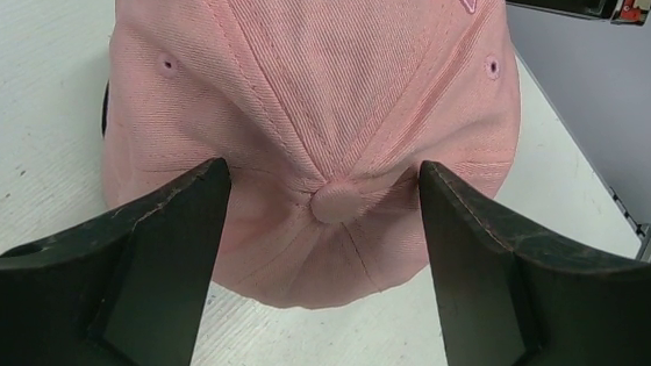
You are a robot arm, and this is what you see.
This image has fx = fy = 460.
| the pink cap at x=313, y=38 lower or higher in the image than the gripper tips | higher |
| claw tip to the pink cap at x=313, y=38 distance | 4.5 cm |
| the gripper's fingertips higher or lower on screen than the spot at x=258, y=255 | higher |
